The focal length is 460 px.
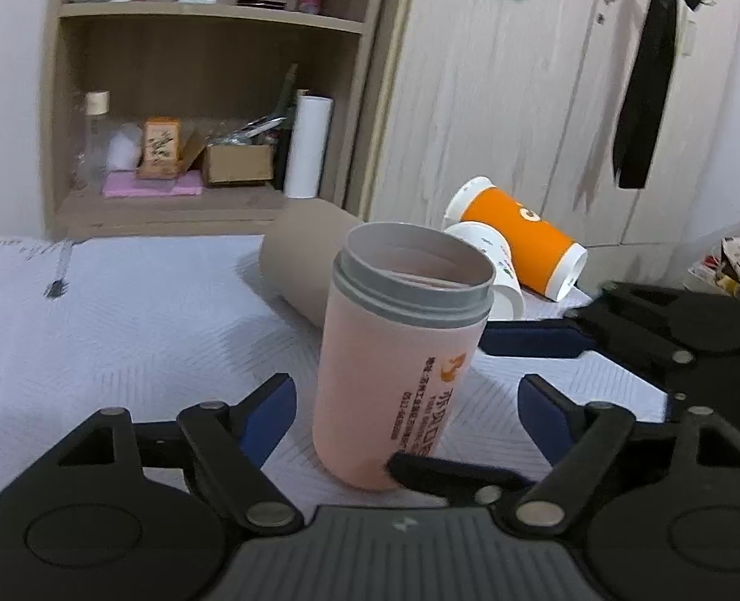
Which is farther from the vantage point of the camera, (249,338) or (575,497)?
(249,338)

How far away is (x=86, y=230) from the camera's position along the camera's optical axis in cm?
58.1

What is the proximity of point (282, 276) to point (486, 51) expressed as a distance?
561 mm

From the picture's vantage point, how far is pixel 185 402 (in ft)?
0.761

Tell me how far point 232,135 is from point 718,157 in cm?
136.6

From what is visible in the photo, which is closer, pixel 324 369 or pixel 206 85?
pixel 324 369

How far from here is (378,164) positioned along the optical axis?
0.680m

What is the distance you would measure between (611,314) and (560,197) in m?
0.783

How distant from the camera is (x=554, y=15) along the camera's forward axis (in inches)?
25.20

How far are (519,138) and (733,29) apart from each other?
0.981 meters

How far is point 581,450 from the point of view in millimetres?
76

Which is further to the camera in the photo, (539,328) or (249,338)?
(249,338)

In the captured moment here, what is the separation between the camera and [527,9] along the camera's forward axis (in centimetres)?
61.8

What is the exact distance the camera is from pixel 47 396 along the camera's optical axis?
20.5 cm

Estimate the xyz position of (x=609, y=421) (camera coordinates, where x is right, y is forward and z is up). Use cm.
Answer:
(5.2, 8.9, -2.7)

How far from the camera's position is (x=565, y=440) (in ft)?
0.346

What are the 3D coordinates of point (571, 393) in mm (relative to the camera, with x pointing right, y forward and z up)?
(142, 298, -68)

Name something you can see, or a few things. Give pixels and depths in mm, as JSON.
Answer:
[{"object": "white quilted bed", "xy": [90, 338], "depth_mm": 256}]
